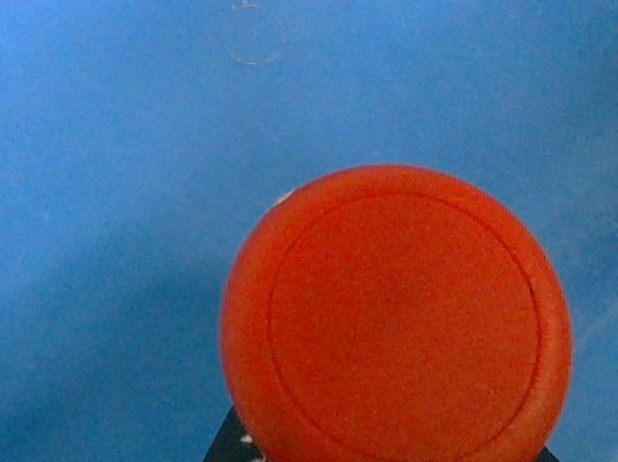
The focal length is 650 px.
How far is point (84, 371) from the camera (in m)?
0.129
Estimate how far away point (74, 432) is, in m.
0.126
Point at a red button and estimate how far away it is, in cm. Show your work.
Position in the image: (398, 328)
Endpoints: (222, 340), (570, 340)
Apparent span = 570 - 222 = 348 px
Real span ≈ 3.8 cm
Distance from the camera = focal length * real span / apparent span = 650 * 3.8 / 348 = 7.1 cm
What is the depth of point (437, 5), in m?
0.169
